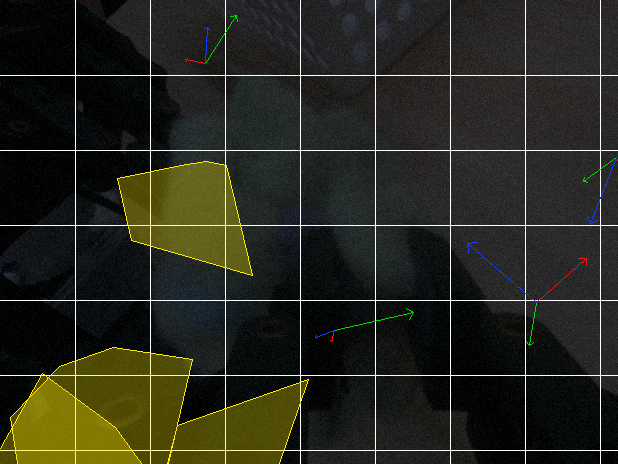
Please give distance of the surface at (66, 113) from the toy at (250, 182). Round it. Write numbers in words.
Eight centimetres.
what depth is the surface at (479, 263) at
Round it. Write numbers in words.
Fifteen centimetres.
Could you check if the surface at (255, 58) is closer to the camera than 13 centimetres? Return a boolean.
False
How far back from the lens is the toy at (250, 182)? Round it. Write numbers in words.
Ten centimetres.
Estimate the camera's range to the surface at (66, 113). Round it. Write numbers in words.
Fourteen centimetres.
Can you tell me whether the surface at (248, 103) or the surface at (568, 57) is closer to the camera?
The surface at (248, 103).
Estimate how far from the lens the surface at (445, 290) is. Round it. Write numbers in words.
Seven centimetres.
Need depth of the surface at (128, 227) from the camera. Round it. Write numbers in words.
One hundred thirty-seven centimetres.
